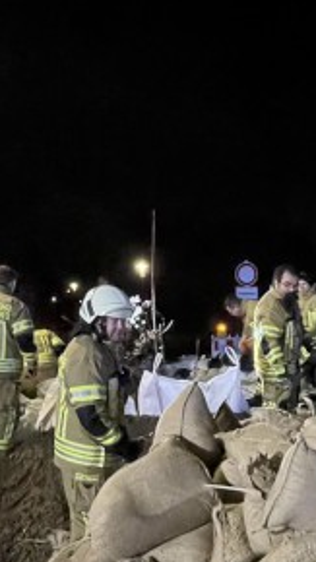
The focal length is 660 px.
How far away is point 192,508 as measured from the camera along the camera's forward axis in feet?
8.45

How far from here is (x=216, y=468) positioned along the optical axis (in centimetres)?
289

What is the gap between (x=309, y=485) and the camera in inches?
85.0

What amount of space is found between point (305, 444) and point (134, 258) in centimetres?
3856

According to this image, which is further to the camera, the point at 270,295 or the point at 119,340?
the point at 270,295

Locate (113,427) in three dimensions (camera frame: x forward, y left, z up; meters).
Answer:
(3.74, 0.25, -0.85)

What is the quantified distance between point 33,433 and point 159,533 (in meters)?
4.28

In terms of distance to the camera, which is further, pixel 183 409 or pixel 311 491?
pixel 183 409

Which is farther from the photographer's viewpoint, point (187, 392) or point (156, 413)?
point (156, 413)

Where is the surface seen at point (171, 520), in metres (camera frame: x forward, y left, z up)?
(2.53, -0.05, -0.95)

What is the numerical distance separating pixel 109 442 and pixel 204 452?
958 millimetres

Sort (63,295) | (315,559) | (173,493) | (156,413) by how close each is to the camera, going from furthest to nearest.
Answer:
1. (63,295)
2. (156,413)
3. (173,493)
4. (315,559)

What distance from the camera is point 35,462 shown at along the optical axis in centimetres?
591

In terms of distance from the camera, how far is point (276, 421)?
2886 millimetres

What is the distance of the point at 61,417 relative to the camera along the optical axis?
3928 millimetres

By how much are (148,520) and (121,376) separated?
139 centimetres

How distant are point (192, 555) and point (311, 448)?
0.64 m

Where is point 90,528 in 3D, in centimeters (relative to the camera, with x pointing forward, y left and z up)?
(254, 27, -97)

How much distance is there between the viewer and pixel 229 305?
1017 centimetres

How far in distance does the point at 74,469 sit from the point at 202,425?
3.84 ft

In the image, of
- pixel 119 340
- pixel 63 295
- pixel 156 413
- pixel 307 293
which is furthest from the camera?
pixel 63 295

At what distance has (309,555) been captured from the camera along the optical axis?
2111 mm

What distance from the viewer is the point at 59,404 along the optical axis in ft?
13.0
